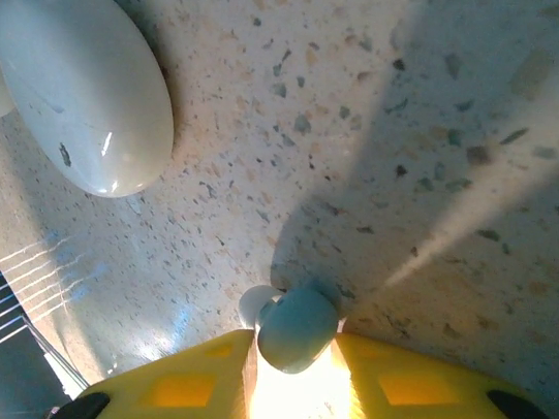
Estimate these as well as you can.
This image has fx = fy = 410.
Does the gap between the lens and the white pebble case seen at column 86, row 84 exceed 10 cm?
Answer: No.
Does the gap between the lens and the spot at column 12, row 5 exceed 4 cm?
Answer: Yes.
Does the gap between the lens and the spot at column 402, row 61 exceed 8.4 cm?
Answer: No.
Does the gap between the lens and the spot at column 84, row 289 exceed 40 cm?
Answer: No.
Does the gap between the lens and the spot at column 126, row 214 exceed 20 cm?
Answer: No.
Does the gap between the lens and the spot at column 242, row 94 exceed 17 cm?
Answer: No.
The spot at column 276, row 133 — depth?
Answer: 7.4 cm.
